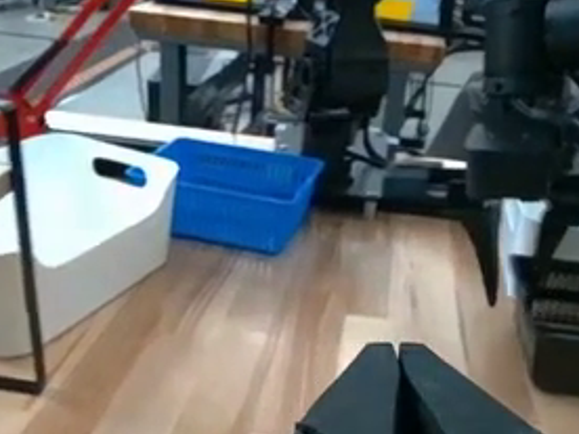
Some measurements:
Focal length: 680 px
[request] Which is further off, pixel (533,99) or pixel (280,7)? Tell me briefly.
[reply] Pixel (280,7).
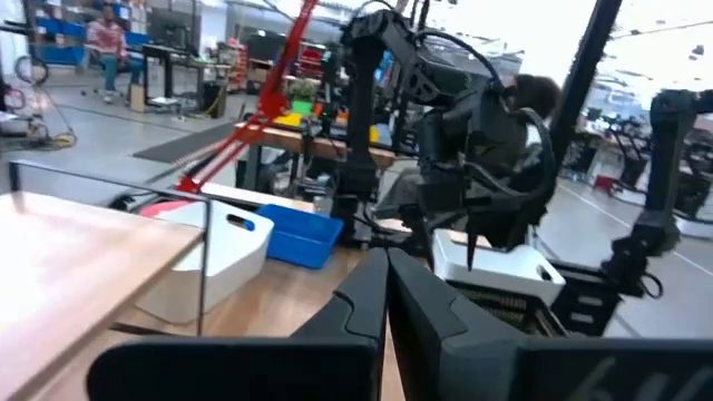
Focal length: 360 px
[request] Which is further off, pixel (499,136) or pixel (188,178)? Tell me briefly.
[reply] Pixel (188,178).
